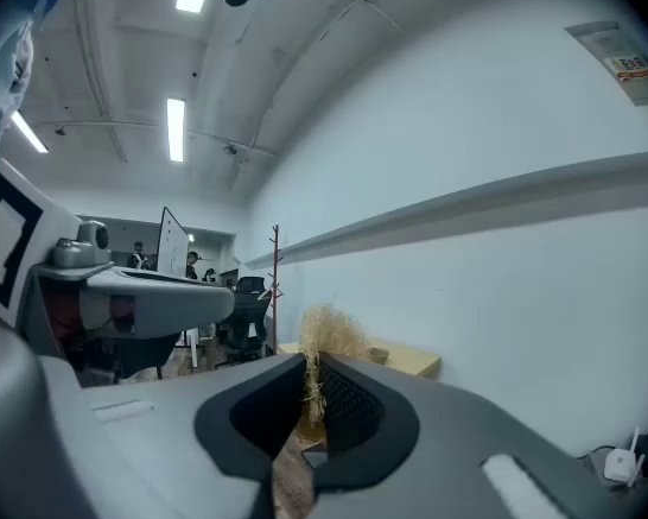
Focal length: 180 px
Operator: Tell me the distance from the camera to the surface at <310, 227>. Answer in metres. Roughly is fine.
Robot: 1.5 metres
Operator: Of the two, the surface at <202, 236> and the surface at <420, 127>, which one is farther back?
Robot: The surface at <202, 236>
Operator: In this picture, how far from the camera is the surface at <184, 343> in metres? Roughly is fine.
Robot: 2.0 metres
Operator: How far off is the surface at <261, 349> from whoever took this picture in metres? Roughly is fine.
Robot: 2.1 metres
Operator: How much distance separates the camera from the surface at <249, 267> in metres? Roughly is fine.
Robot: 3.3 metres
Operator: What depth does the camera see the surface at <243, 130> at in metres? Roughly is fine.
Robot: 2.1 metres
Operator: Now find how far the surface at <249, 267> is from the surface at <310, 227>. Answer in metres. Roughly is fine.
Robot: 2.2 metres
